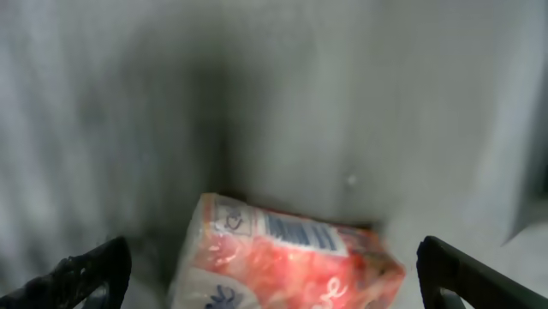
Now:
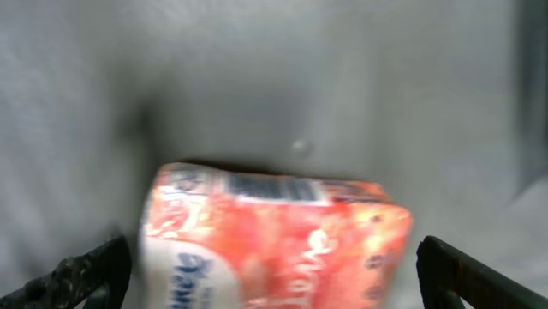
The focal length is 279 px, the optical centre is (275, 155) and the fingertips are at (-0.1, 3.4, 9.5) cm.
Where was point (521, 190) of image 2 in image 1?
[506, 241]
